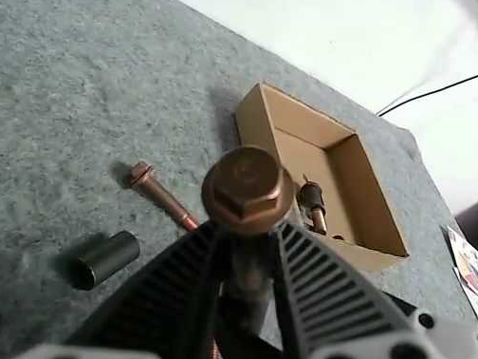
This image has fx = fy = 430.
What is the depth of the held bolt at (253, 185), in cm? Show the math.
Physical size ≈ 2.2 cm
Edge pixels: (217, 222), (278, 161)
Size in the image = √((278 − 217)² + (222 − 161)²) = 86 px
Depth = focal length × physical size / size in the image = 430 × 2.2 / 86 = 11.0 cm
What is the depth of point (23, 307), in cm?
18.9
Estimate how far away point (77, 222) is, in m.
0.227
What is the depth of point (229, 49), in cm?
44.6
